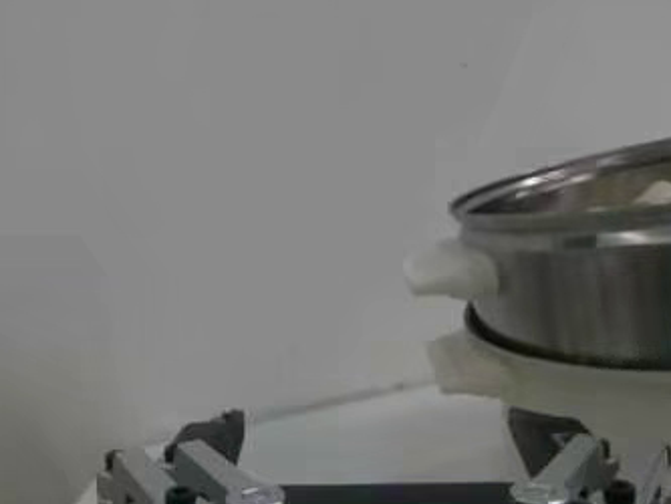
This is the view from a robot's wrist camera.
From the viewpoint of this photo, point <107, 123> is 69.3 centimetres away.
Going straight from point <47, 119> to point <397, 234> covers 38.6 centimetres.
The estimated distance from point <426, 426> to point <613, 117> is 37.1 centimetres.
